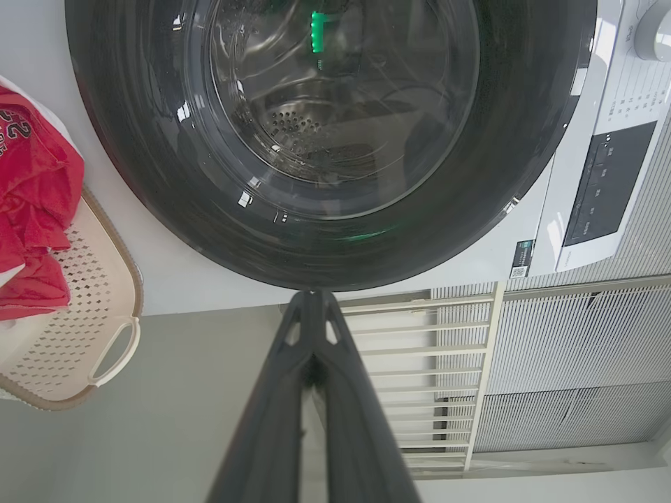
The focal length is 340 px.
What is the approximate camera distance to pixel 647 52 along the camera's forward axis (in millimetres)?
341

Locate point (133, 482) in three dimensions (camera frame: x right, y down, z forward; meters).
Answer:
(-0.370, 0.427, 0.597)

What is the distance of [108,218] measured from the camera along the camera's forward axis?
17.17 inches

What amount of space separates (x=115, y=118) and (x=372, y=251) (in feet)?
1.054

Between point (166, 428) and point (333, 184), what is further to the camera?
point (166, 428)

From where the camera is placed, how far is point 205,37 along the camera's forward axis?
0.337 metres

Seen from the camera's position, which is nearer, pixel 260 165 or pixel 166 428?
pixel 260 165

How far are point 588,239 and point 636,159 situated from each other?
116 mm

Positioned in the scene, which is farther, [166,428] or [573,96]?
[166,428]

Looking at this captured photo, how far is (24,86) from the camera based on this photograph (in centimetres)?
33.6

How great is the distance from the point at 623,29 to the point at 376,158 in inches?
10.62

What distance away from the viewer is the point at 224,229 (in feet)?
1.332

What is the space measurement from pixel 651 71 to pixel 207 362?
1.030m

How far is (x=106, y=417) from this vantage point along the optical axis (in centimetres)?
55.4

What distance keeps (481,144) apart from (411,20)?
0.143m

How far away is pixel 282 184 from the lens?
17.14 inches

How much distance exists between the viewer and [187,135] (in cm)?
36.7

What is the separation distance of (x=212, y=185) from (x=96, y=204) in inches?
6.64

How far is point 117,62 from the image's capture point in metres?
0.303

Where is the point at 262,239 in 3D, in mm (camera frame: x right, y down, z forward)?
(-91, -14, 422)

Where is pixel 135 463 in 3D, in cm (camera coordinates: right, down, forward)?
(-37.2, 39.9, 60.9)
